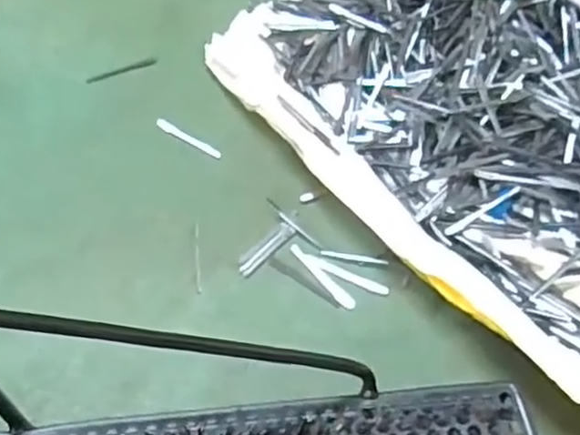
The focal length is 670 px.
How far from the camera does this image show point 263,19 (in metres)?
0.669

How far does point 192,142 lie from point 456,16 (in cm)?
26.0

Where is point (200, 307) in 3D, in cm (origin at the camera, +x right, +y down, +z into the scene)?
(-6.9, 6.9, 50.6)

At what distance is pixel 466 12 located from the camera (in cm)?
62.6

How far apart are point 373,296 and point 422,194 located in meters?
0.099

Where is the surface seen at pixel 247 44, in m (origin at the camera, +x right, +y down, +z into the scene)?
(-0.041, -0.161, 0.636)

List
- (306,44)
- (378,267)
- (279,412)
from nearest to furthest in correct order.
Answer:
(279,412), (378,267), (306,44)

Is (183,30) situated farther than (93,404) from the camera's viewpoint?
Yes

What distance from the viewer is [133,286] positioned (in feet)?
1.682

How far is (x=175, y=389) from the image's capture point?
465mm

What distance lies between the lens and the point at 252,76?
0.600m

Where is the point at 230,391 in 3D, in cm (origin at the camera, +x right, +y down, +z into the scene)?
(-4.3, 12.5, 47.2)

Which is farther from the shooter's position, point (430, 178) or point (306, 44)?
point (306, 44)

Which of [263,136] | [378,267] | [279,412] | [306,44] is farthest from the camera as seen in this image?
[306,44]

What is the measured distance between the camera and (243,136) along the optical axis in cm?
59.3

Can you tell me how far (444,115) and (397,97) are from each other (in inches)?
1.81

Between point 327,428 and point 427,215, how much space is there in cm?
22.0

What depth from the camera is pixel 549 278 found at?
512mm

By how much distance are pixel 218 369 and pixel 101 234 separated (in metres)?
0.155

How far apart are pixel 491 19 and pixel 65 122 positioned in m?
0.389

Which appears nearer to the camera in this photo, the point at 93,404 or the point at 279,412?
the point at 279,412

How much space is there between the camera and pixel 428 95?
1.946 feet

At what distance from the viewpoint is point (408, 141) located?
0.585 meters
